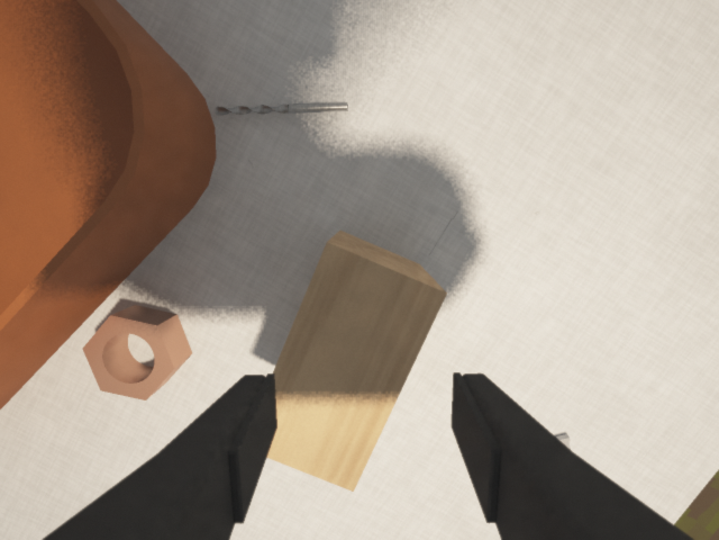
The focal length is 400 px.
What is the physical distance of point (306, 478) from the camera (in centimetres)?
21.9

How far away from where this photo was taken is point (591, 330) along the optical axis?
0.669 ft

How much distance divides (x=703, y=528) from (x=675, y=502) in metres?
1.311

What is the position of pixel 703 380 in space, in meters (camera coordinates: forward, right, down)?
(0.207, 0.180, 0.058)

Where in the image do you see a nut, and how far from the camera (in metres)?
(119, 359), 0.200 metres

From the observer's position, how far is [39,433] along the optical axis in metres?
0.218

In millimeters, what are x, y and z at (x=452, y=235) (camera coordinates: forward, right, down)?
(197, 46, -17)

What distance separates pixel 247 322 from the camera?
0.676 ft

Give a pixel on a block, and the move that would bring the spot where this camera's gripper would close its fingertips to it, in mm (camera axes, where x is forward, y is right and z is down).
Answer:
(349,357), offset (23, -5, -7)

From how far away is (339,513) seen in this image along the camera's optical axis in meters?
0.222

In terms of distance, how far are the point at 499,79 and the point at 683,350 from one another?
0.167 metres

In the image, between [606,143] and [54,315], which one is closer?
[54,315]

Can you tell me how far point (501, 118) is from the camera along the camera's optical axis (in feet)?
0.618

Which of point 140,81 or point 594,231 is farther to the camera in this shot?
point 594,231

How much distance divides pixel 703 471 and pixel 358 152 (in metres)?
0.251

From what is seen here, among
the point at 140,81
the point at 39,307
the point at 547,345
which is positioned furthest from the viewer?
the point at 547,345

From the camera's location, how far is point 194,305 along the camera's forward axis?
0.205 meters

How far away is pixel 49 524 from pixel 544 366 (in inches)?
11.40

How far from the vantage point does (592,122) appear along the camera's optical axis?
0.188 m
